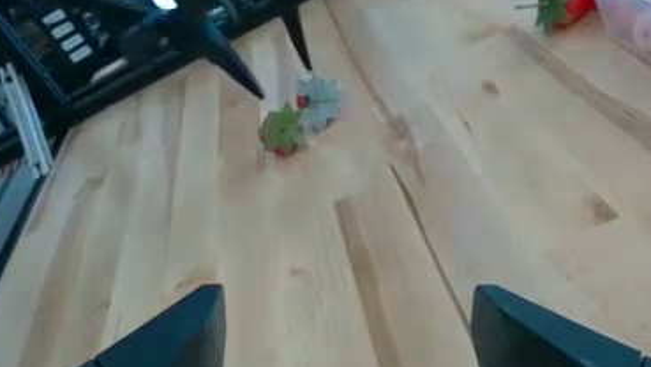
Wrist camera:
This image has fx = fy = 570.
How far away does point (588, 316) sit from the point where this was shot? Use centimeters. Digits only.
23.9
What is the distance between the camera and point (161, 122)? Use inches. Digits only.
24.8
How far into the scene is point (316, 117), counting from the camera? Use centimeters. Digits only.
46.0
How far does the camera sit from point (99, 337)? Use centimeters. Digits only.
37.7
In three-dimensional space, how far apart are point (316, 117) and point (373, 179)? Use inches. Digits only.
4.1
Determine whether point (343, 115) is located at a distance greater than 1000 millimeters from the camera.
no
